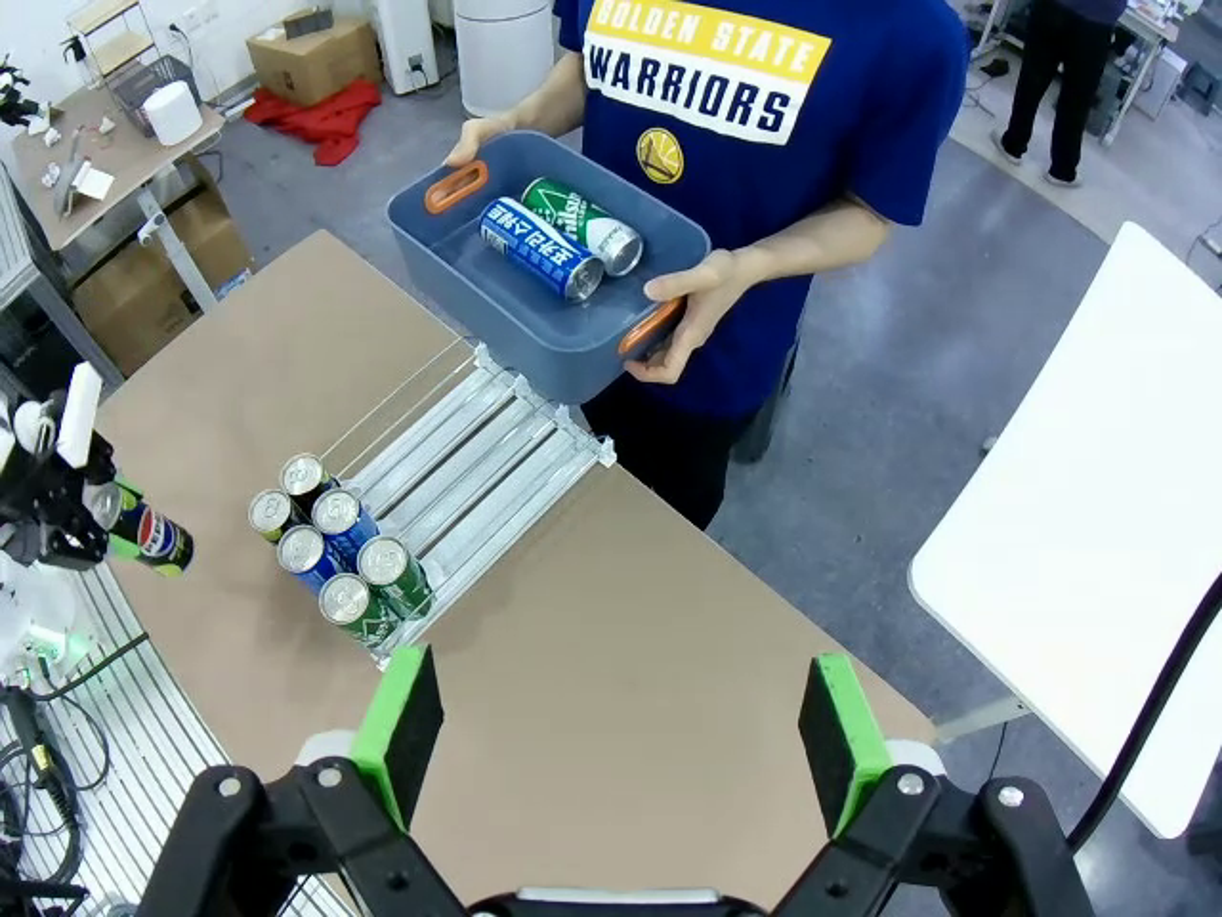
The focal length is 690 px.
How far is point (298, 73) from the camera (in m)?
2.447
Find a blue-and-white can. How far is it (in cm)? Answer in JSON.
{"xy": [524, 237], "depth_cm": 63.6}
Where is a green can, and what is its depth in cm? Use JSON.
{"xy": [579, 218], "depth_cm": 65.5}
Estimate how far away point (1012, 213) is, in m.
2.410
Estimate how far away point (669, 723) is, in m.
0.709
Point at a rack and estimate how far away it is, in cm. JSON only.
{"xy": [464, 457], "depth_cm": 85.2}
